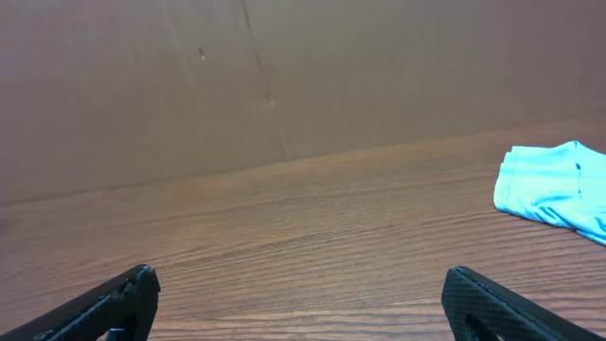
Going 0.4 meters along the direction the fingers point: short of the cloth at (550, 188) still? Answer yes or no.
No.
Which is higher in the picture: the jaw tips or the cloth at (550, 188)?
The cloth at (550, 188).
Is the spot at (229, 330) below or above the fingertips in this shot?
Below.
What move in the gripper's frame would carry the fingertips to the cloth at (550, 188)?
Right: 0.306 meters / down: 0.106 meters / forward: 0.261 meters.
